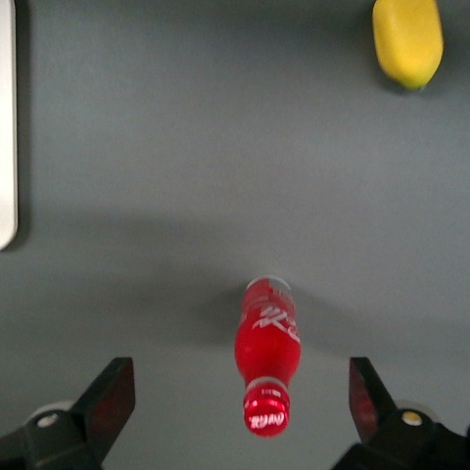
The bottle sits 11.8 cm from the gripper's fingertips.
